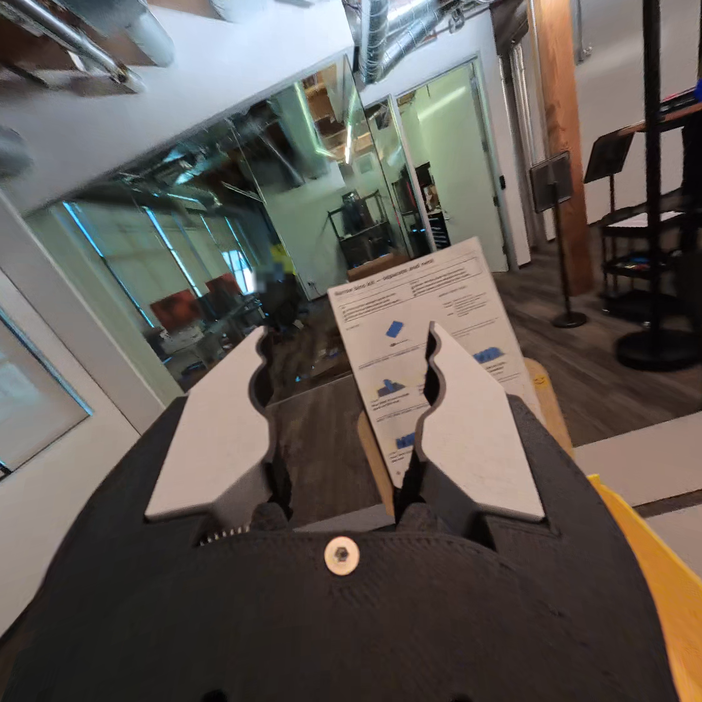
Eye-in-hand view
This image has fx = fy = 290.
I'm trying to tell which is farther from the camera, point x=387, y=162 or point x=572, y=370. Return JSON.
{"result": "point x=387, y=162"}
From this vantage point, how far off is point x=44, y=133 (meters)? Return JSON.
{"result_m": 2.18}
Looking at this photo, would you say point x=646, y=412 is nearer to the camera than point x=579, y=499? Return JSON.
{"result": false}
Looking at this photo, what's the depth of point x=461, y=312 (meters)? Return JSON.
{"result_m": 0.51}
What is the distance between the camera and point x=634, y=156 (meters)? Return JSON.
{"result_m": 3.80}
